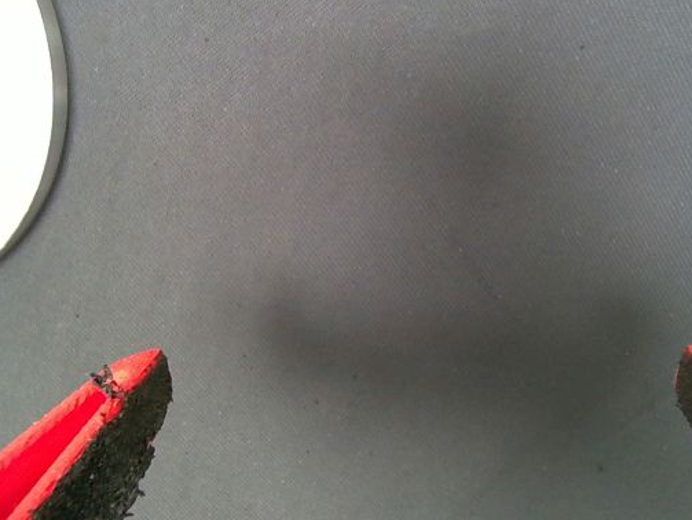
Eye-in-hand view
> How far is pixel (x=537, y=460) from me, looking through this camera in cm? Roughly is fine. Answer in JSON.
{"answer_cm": 18}
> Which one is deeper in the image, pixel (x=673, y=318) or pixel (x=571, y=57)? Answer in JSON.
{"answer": "pixel (x=673, y=318)"}
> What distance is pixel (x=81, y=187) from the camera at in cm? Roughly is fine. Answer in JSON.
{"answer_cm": 15}
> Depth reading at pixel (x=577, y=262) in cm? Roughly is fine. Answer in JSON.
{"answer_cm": 15}
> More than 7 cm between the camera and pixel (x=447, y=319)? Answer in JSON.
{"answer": true}
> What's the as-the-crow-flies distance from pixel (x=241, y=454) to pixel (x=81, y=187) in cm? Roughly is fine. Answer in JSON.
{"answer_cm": 10}
